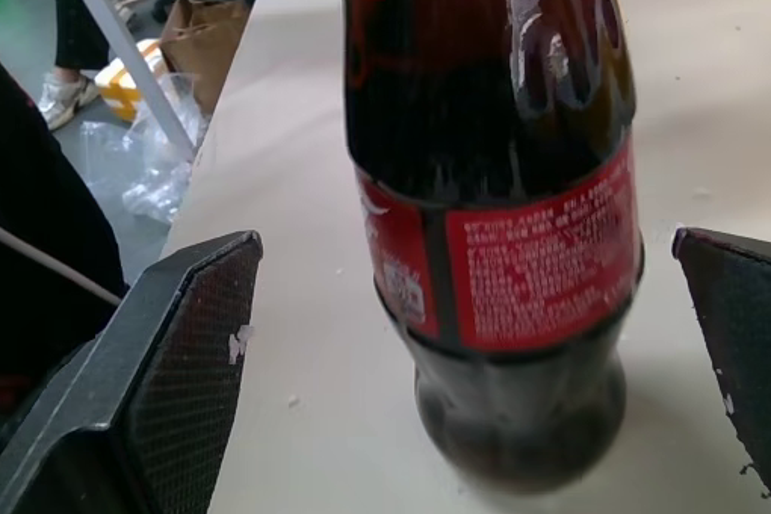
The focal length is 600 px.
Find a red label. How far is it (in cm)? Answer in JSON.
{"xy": [544, 268], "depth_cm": 9.9}
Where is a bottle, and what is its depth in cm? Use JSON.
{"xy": [492, 83], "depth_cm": 8.7}
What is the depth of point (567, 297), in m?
0.10
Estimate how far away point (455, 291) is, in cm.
10.3
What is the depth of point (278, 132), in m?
0.31
